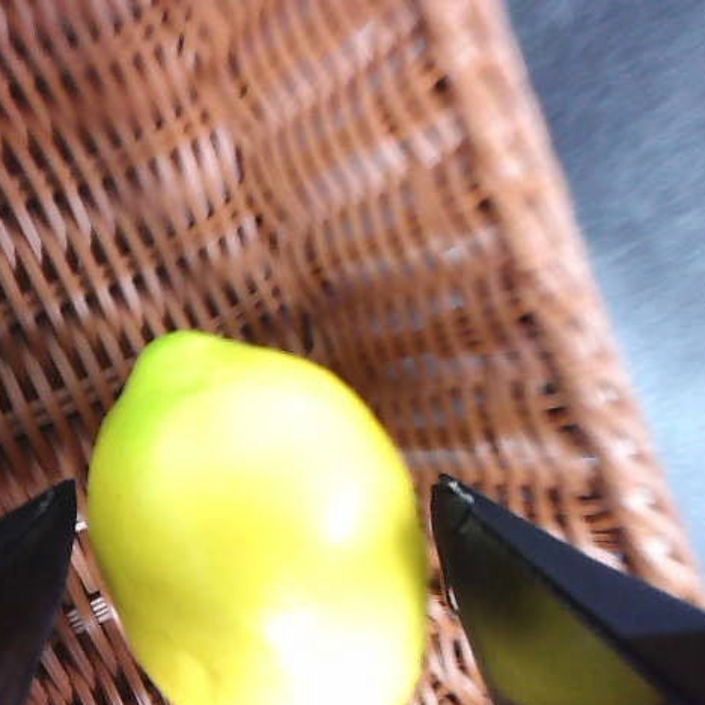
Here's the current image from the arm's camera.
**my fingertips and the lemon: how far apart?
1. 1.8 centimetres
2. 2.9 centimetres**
2. 2.9 centimetres

